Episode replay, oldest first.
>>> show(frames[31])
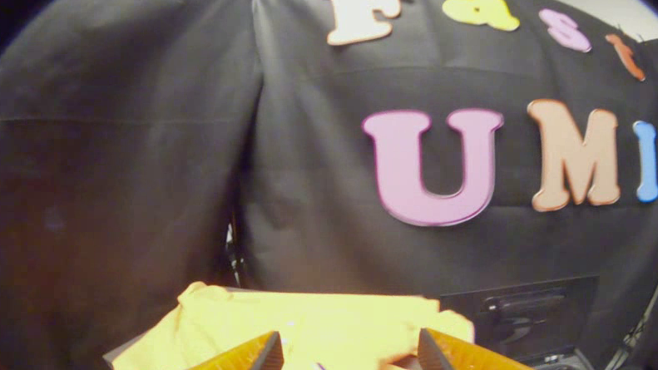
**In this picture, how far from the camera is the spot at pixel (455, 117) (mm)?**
599

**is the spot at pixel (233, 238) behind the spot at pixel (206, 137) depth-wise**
Yes.

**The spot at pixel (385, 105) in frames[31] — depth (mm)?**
657

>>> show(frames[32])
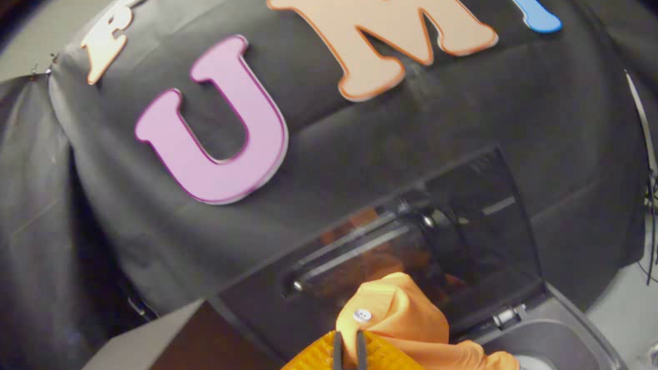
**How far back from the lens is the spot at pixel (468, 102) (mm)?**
420

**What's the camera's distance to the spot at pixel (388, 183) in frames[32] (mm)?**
468

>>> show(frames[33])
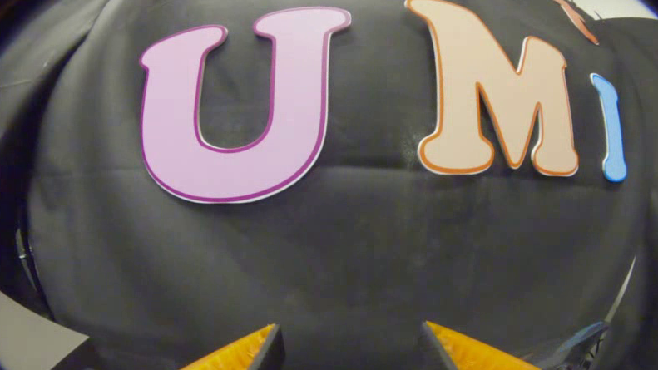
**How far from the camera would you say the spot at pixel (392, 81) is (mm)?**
309

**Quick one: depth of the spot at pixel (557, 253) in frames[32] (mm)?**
460

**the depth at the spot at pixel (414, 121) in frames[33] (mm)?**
311

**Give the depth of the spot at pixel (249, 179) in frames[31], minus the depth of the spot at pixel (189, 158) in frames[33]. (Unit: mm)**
441

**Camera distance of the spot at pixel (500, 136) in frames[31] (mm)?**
573

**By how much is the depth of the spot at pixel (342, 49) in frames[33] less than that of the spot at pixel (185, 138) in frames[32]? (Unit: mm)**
175

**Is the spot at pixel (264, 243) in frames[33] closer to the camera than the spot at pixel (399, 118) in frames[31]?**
Yes.

